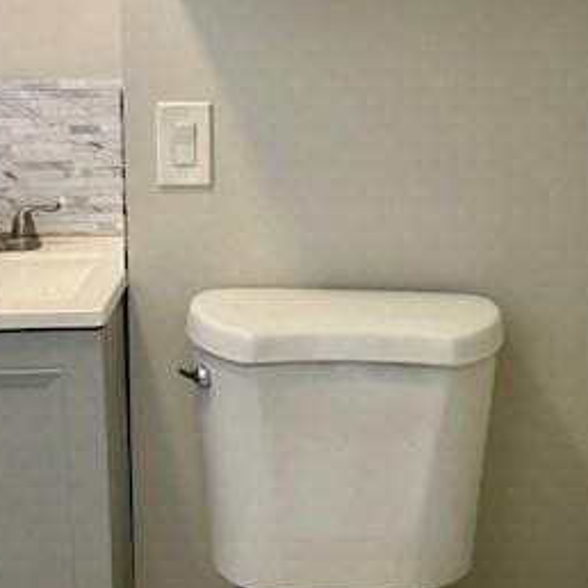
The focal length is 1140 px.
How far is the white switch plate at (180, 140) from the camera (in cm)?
173.9
